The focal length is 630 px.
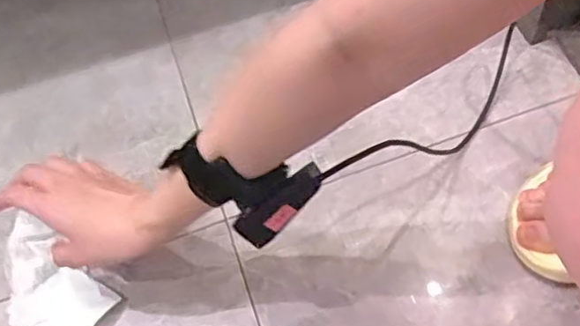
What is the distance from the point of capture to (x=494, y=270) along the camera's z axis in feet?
1.769

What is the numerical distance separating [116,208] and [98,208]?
1.5cm

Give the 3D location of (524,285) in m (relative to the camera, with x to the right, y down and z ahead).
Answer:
(0.200, 0.104, 0.529)

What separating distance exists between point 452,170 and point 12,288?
0.408 metres

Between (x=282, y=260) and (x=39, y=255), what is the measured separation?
0.214 m

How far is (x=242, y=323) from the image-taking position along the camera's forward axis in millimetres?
546

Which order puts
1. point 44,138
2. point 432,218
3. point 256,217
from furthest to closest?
point 44,138 > point 432,218 > point 256,217

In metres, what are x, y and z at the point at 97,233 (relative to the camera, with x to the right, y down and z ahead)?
(-0.142, 0.052, 0.486)

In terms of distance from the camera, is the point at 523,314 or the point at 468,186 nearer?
the point at 523,314

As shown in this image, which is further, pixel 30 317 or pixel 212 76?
pixel 212 76

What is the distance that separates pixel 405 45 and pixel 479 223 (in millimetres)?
304

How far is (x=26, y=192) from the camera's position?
1.695ft

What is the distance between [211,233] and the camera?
583 millimetres

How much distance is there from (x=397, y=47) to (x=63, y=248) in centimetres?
33.0

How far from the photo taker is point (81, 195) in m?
0.501

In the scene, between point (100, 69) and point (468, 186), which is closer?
point (468, 186)

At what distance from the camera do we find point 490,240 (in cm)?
55.4

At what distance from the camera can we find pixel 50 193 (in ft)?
1.668

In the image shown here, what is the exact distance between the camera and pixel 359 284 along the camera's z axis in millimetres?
549

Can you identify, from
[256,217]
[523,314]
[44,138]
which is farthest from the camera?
[44,138]

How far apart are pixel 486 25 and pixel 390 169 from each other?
326 millimetres

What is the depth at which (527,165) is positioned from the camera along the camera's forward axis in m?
0.582

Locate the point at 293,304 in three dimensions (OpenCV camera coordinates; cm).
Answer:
(0.4, 12.0, 54.7)
